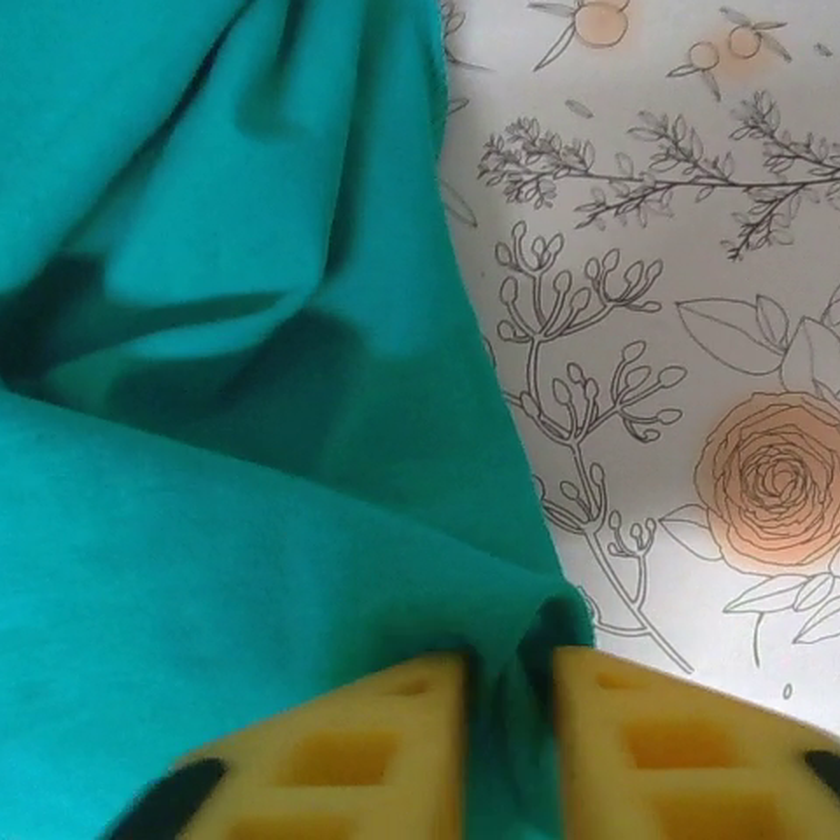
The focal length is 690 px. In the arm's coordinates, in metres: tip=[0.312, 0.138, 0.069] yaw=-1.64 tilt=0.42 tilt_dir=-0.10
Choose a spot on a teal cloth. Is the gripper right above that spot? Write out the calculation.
Teal cloth: pixel (235, 485)
Going straight down, the gripper lands at: (510, 679)
Error right in the image ≈ -0.040 m
Error up in the image ≈ 0.027 m
Image right, in the arm's axes = (cos(yaw), sin(yaw)) = (cos(-1.64), sin(-1.64)) = (-0.069, -0.998)
Image up, in the arm's axes = (-sin(yaw), cos(yaw)) = (0.998, -0.069)
Move = error right * image right + error up * image up = -0.040 * (-0.069, -0.998) + 0.027 * (0.998, -0.069) = (0.030, 0.038) m
Target = tip + move = (0.312, 0.138) + (0.030, 0.038) = (0.342, 0.176) m
Length of the move = sqrt(0.030^2 + 0.038^2) = 0.048 m
Lined up (within 0.02 m)? 0.048 >= 0.02, so no
